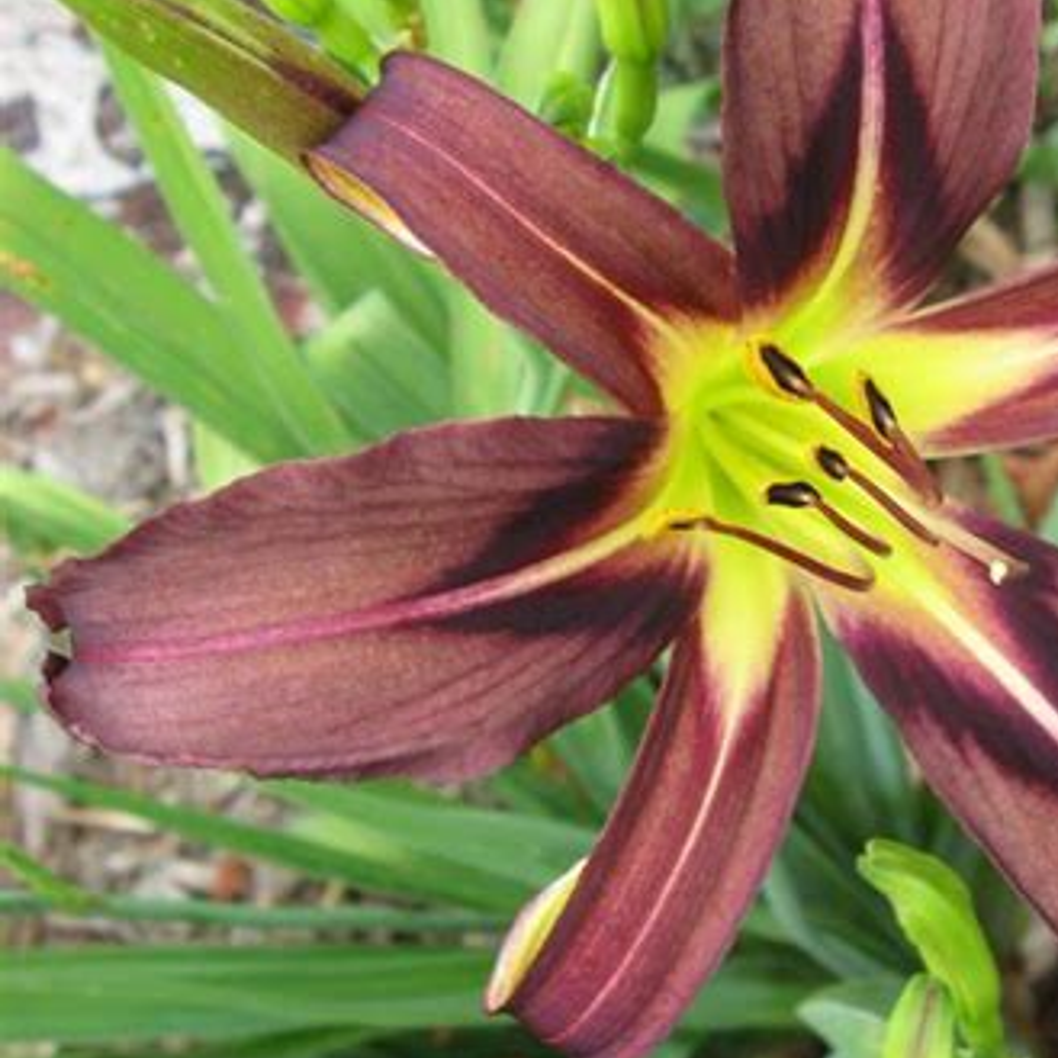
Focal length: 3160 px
Query: Jaw opening for the dark purple petal at column 374, row 609? Measure in inches.
Result: Approximately 1.5 inches.
